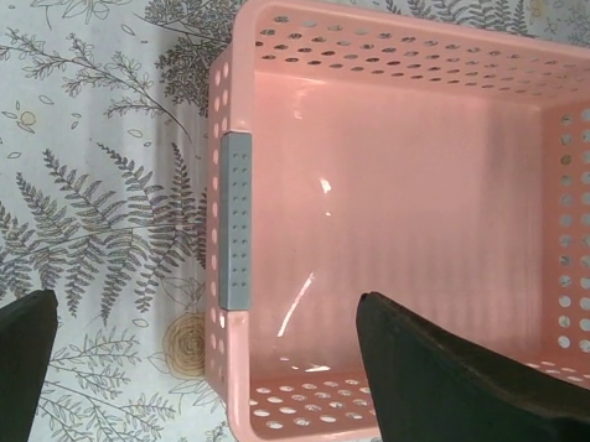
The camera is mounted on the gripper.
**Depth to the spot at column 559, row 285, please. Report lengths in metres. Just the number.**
0.421

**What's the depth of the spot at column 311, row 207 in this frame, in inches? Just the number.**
13.6

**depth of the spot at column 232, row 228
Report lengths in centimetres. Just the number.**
23.5

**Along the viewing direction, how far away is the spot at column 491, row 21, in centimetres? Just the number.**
42.1

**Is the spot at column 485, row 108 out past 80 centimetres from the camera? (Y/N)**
N

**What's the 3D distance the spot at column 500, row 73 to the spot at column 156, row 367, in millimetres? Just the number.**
280

